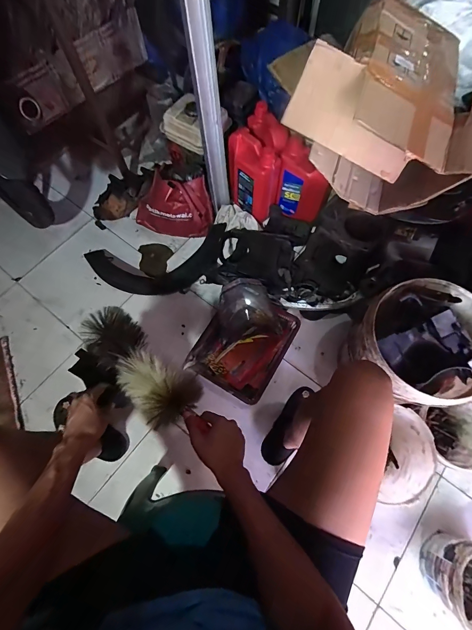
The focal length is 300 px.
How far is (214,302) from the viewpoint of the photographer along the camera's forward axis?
119.7cm

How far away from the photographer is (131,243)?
130.2cm

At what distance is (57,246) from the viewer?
1.312 meters

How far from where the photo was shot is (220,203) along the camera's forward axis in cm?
131.4

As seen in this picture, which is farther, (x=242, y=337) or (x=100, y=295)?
(x=100, y=295)

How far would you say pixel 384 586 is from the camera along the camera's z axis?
0.880 m

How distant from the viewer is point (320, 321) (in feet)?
3.859

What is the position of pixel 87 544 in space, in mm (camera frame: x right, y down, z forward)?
(-224, 346, 459)

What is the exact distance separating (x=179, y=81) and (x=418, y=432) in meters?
1.650

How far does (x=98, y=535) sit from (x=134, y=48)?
71.45 inches

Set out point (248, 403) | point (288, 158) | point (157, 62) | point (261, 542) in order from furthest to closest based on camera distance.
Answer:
point (157, 62) > point (288, 158) > point (248, 403) > point (261, 542)

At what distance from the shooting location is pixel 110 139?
4.057 ft

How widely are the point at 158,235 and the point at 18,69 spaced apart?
0.711 meters

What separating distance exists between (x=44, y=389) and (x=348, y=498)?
1.065m

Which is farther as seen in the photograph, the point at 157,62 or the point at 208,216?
the point at 157,62

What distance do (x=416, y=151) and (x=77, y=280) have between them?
120.1 cm

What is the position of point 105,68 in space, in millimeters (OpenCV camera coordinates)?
(-579, -1095, 1351)

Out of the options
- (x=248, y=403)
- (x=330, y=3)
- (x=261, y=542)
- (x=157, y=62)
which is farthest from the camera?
(x=157, y=62)

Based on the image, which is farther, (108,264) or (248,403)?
(108,264)

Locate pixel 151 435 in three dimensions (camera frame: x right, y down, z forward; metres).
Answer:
(-0.284, 0.403, 1.014)

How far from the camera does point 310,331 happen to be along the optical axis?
116.0cm

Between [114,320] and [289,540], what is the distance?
0.576m

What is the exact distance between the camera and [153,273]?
47.77 inches
